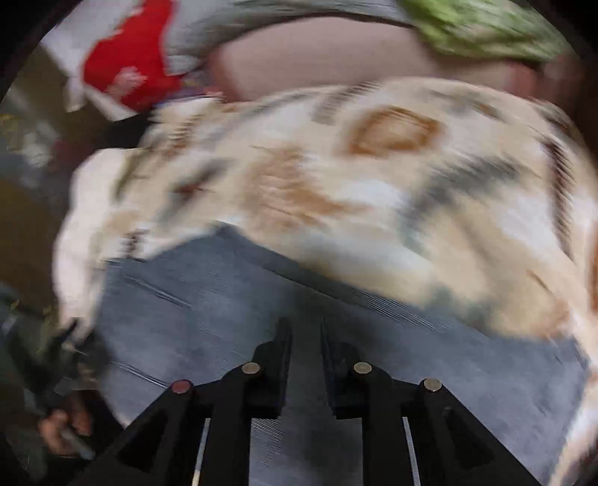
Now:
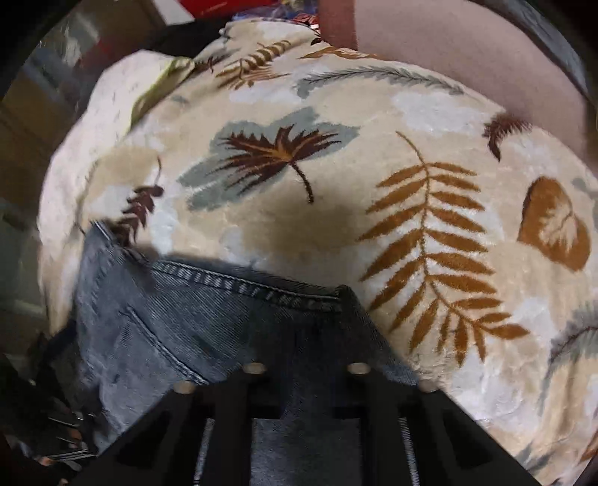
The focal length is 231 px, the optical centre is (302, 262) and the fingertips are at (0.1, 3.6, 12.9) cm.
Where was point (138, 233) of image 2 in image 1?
[137, 254]
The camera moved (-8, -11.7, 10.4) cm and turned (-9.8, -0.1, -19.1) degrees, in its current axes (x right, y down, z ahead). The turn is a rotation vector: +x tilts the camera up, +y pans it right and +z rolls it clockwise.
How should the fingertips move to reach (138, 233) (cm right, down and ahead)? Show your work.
Same point in image 1: (137, 254)
Lens distortion: too large to triangulate
Estimated depth ≈ 18.4 cm
Right of the camera ≈ -16.2 cm
Down from the camera ≈ -2.9 cm
From the fingertips = (right, down, depth) - fingertips = (-16.2, -2.9, 18.4) - (0.1, 3.6, 12.9) = (-16.3, -6.5, 5.5) cm
Between the fingers? no
